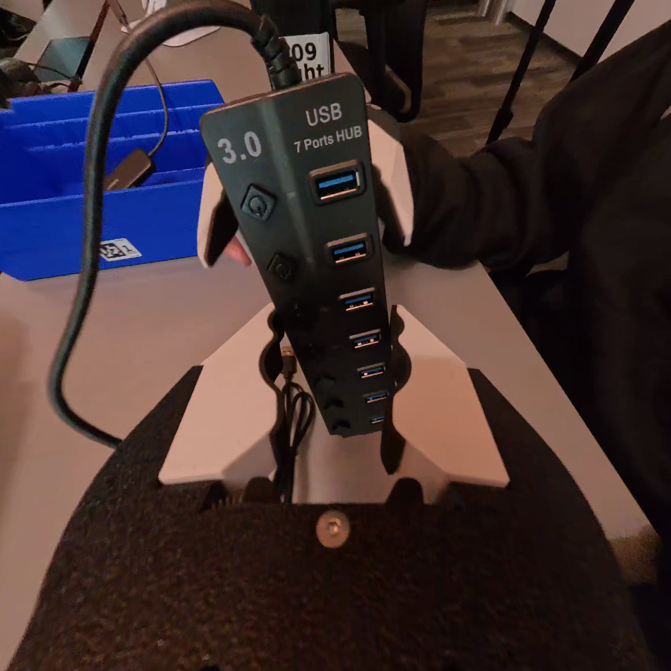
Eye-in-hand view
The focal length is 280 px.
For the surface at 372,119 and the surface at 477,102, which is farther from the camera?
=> the surface at 477,102
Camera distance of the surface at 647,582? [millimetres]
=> roughly 206 millimetres
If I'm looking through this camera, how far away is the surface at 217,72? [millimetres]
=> roughly 619 millimetres
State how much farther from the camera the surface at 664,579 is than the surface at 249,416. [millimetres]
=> roughly 126 millimetres
